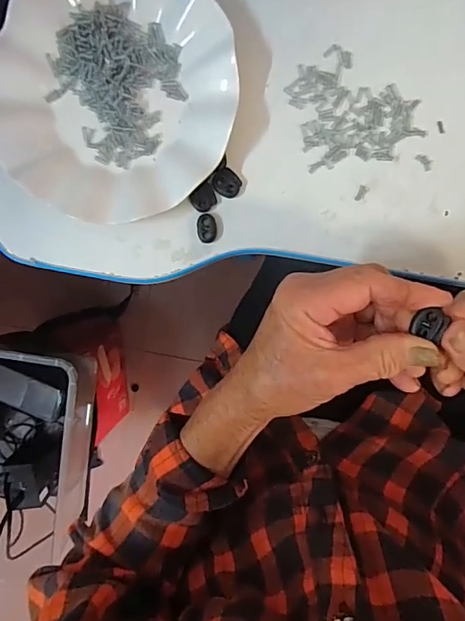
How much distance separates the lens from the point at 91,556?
329mm

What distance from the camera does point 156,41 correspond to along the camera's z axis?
340 mm

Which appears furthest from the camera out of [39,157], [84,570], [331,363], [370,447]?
[370,447]

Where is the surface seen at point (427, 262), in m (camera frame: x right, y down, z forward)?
(0.147, -0.036, 0.345)

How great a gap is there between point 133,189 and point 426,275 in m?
0.230

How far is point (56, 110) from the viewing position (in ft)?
1.157

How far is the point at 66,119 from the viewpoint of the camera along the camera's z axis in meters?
0.353

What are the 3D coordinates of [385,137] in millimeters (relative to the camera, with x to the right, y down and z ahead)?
(112, -127, 337)

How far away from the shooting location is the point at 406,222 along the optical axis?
34.3 centimetres

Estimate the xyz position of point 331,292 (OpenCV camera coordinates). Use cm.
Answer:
(5.3, -1.0, 24.6)

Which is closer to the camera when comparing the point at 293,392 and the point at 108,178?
the point at 293,392

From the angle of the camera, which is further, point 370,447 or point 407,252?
point 370,447

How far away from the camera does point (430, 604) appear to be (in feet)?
0.848

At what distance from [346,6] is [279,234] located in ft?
0.557

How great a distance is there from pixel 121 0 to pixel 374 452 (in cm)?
41.4

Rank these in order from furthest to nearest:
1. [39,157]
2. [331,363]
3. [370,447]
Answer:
[370,447] → [39,157] → [331,363]

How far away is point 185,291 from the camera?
1.063m

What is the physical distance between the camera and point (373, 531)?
305 millimetres

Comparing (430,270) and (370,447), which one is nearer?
(430,270)

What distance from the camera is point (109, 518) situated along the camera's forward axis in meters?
0.348

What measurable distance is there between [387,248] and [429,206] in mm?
42

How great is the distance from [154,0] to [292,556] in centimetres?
40.6

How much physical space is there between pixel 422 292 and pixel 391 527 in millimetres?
189
